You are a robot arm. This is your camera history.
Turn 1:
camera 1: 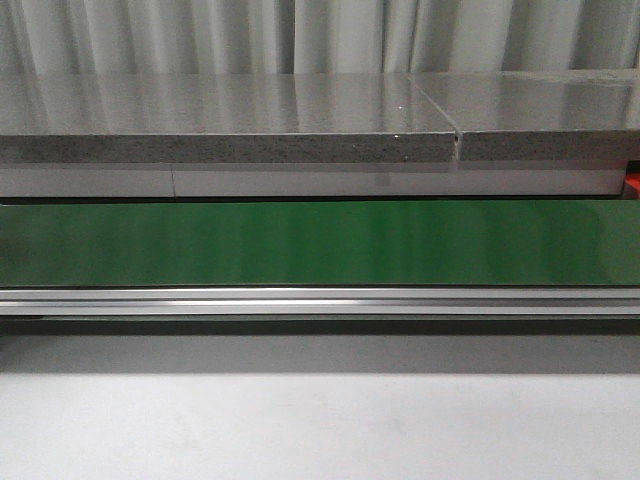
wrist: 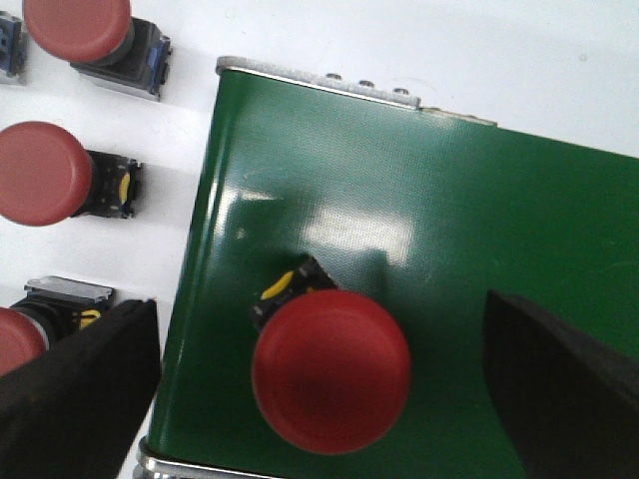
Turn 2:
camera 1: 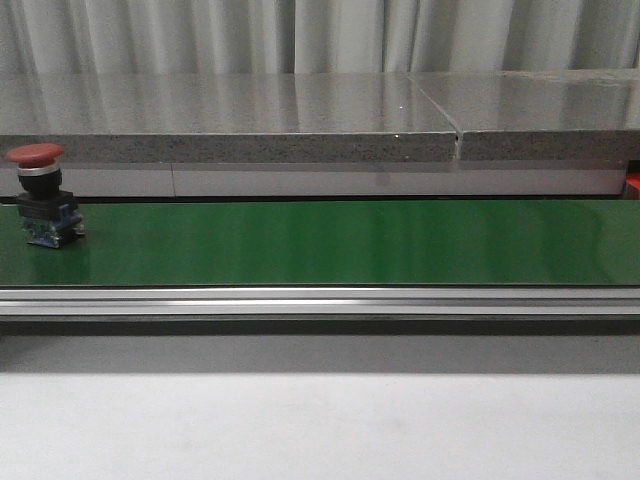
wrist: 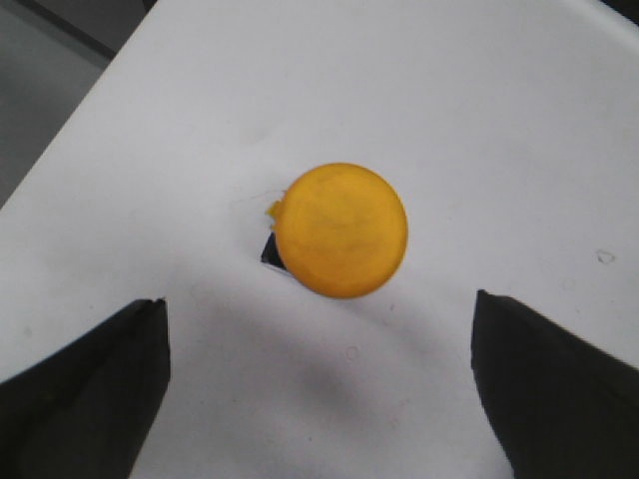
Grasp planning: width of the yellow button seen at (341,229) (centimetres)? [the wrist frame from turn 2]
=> 3.9
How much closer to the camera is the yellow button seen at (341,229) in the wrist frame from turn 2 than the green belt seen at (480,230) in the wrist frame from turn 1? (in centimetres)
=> 5.7
